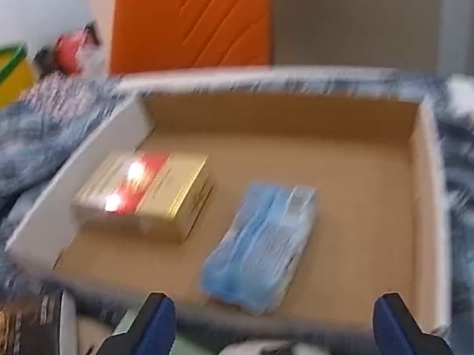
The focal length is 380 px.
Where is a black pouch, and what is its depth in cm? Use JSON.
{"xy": [10, 337], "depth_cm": 14.6}
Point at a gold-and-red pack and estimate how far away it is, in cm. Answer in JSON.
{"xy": [143, 187], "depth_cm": 24.0}
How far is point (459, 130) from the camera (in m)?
0.266
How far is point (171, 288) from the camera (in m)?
0.210
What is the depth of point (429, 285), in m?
0.164
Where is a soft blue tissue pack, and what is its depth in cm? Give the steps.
Pixel: (258, 244)
Edge pixels: (228, 229), (300, 260)
Apparent size = √((300 - 228)² + (260 - 229)²) = 78 px
Real size ≈ 4.2 cm
Distance from the camera = focal length × real size / apparent size = 380 × 4.2 / 78 = 20.5 cm
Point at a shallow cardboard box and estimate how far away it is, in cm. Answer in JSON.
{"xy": [430, 177], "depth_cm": 20.3}
